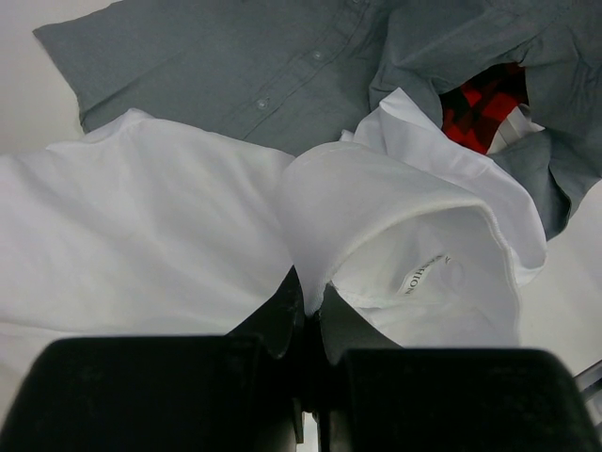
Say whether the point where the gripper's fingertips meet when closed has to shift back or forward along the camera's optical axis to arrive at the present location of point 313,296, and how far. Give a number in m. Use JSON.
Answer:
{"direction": "back", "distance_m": 0.042}

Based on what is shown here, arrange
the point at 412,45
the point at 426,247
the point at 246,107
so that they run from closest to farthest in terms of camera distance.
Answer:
the point at 426,247
the point at 412,45
the point at 246,107

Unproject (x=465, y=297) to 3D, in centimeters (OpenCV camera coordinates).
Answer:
(8.0, 3.5, 18.3)

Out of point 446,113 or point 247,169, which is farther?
point 446,113

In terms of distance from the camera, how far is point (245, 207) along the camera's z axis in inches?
9.94

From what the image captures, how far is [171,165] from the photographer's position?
251 mm

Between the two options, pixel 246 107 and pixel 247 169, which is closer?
pixel 247 169

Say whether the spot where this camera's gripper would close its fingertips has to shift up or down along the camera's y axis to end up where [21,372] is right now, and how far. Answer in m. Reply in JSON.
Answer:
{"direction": "down", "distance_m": 0.075}

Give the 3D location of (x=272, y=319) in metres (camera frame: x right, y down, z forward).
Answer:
(-0.008, 0.023, 0.090)

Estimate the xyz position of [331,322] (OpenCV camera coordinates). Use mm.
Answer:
(6, 23, 87)

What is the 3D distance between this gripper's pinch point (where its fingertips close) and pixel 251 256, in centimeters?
10.9

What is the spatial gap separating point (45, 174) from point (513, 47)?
1.283 feet

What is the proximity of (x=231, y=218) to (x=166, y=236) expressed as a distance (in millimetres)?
45

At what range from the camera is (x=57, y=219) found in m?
0.219

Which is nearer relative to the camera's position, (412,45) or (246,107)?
(412,45)

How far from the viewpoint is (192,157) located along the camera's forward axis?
25.3 centimetres

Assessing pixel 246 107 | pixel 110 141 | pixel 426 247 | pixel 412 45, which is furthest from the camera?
pixel 246 107

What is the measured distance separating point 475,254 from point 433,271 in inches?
0.93

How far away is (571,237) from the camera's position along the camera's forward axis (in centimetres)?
42.7

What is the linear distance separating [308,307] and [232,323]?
16.4 cm

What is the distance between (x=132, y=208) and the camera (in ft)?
0.791

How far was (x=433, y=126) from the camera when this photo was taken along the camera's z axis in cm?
34.5

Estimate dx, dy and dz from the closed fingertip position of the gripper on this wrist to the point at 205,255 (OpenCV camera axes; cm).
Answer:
(-6.9, 0.1, 10.1)

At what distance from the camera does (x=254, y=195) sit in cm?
25.3

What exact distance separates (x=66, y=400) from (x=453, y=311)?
0.190 metres

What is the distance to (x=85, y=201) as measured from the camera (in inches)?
9.04

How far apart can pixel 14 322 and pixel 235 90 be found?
0.912ft
